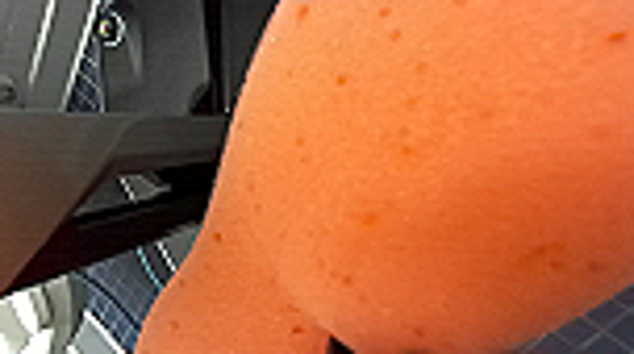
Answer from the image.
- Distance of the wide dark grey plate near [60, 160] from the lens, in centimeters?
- 16.1 centimeters.
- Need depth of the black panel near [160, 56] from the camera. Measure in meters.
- 0.535 meters.
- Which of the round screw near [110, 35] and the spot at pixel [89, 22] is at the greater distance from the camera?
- The spot at pixel [89, 22].
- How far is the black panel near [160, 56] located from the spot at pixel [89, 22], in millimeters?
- 594 millimeters.
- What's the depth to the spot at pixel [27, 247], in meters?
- 0.144 meters.
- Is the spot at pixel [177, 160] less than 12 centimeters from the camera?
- No.
